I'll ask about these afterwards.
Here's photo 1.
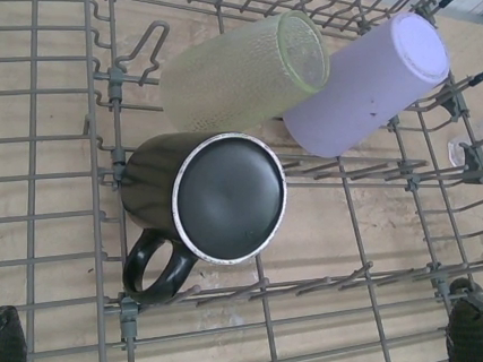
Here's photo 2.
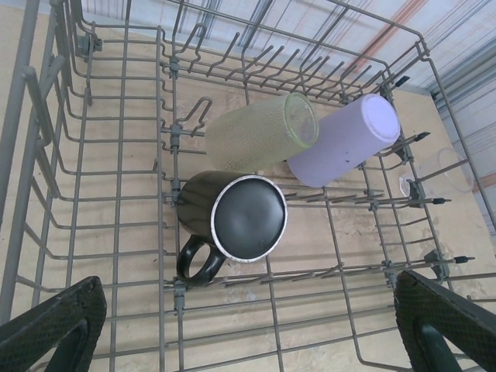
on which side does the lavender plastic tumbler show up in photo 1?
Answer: right
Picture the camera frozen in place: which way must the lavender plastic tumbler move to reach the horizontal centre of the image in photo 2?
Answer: left
